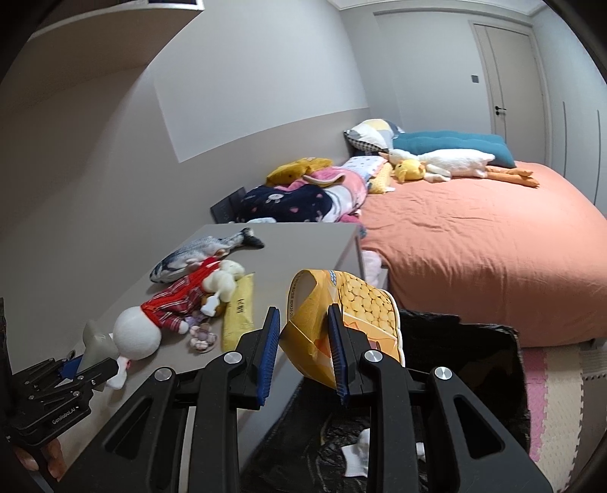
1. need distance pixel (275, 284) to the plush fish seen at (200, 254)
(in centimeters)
19.1 centimeters.
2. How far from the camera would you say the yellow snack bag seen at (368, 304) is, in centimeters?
14.8 centimeters.
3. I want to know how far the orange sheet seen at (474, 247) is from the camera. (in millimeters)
703 millimeters.
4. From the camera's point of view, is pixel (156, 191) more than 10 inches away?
Yes.
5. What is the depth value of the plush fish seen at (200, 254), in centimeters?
44.3 centimeters.
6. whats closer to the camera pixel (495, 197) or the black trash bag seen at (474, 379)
The black trash bag seen at (474, 379).
